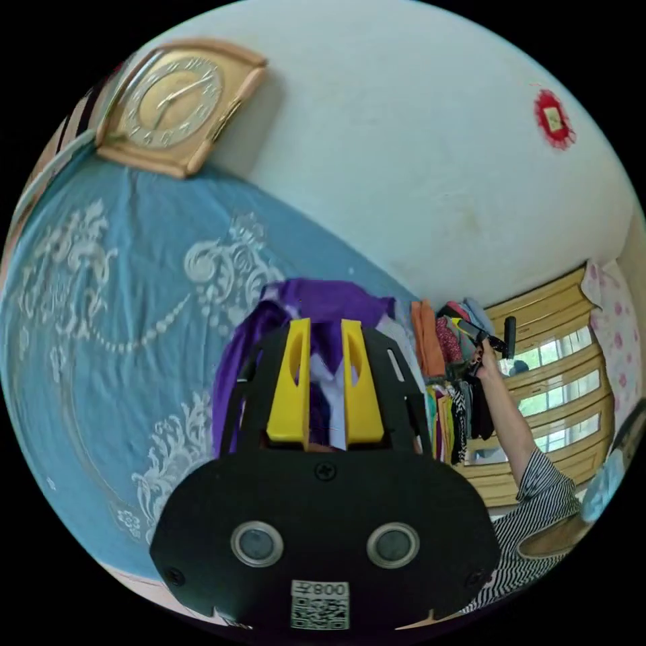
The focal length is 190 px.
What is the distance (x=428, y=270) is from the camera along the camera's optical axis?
0.99 metres

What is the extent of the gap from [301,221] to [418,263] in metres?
0.68

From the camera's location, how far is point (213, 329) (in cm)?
33.9

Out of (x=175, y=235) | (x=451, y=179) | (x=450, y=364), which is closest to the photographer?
(x=175, y=235)

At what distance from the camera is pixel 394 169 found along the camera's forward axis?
1.559 ft

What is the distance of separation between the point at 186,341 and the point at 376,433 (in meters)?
0.36

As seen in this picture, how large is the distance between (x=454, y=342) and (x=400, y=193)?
44.91 inches

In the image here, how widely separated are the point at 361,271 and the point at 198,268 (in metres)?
0.65

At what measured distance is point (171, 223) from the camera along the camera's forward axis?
0.31 m

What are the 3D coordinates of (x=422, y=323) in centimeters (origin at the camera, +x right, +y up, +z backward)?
(57.7, 3.2, -102.7)

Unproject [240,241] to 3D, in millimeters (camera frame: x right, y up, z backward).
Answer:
(-219, 226, -433)

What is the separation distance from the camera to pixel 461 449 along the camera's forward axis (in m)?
0.66

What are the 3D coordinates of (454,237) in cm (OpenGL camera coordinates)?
(64.3, 44.9, -73.8)

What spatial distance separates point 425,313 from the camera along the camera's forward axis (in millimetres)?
1040

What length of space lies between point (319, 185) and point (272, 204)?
0.18 m

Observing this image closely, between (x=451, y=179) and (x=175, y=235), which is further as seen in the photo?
(x=451, y=179)

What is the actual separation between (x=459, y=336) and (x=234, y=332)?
4.858ft

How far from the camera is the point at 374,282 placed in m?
0.86

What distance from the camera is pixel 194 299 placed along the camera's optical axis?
32.5 cm

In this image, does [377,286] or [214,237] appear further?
[377,286]

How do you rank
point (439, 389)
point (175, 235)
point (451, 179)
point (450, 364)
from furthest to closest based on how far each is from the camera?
point (450, 364) → point (439, 389) → point (451, 179) → point (175, 235)

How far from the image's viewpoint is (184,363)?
0.28 meters

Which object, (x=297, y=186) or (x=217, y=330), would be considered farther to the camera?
(x=297, y=186)
